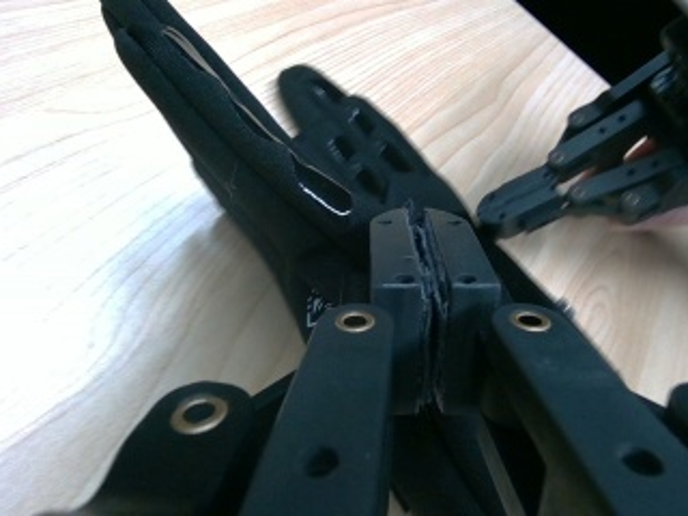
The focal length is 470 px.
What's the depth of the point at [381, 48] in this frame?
roughly 11.4 in
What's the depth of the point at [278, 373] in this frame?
roughly 6.6 in
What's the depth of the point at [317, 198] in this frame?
roughly 4.6 in
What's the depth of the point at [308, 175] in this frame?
roughly 4.7 in
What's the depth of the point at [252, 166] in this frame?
roughly 4.5 in
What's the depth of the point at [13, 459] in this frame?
roughly 5.3 in
